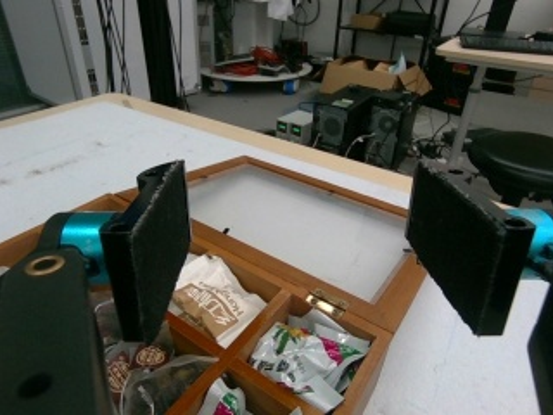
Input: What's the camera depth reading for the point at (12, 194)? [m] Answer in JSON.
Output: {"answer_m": 0.412}
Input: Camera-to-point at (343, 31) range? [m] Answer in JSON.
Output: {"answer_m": 3.068}
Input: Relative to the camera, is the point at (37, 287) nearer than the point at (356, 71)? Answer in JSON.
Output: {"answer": true}
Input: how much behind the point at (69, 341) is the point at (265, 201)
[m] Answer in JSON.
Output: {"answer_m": 0.371}
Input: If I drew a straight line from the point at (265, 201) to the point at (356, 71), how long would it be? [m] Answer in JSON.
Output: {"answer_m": 2.281}
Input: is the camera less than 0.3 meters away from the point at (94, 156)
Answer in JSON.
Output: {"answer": false}
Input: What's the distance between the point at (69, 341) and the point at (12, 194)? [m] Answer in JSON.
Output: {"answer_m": 0.451}
